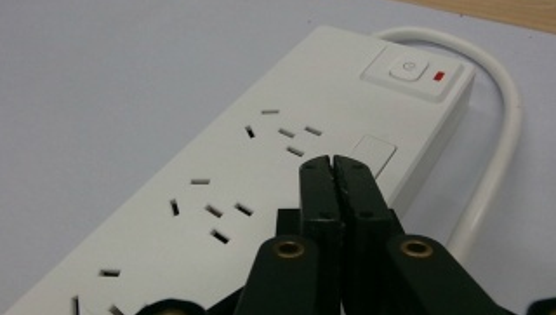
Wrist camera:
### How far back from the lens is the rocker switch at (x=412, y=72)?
The depth is 16.4 cm.

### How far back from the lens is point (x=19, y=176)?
The depth is 20.4 cm.

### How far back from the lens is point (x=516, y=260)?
The depth is 13.0 cm.

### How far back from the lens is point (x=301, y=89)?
The depth is 17.4 cm.

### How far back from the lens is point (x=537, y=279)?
The depth is 12.5 cm.

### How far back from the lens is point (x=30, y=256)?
The depth is 16.9 cm.

